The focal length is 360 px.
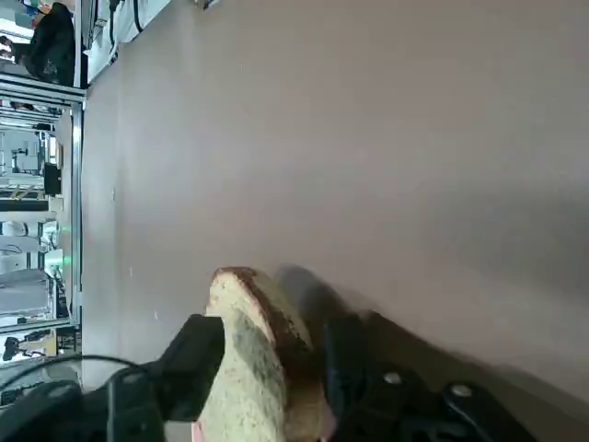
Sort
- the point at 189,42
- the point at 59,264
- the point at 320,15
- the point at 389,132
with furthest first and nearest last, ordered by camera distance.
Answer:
the point at 59,264, the point at 189,42, the point at 320,15, the point at 389,132

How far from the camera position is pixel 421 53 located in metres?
0.150

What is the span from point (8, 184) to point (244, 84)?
20.293ft

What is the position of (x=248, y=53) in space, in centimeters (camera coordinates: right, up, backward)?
(-3.7, 13.2, -27.3)

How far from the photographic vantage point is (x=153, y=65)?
504 millimetres

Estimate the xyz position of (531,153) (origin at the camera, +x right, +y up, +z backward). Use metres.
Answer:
(0.077, 0.024, -0.116)

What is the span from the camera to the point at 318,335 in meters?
0.205

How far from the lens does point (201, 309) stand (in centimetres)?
35.7

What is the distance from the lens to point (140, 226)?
22.47 inches

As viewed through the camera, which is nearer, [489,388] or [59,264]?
[489,388]

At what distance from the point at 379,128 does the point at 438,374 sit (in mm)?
111

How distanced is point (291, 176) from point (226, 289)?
3.26 inches

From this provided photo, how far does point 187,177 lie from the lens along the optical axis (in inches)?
15.16

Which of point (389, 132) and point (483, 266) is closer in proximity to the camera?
point (483, 266)

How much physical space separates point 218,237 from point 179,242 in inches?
4.28

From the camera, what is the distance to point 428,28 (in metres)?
0.147

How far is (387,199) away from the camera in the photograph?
0.165m

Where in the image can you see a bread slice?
(254, 367)
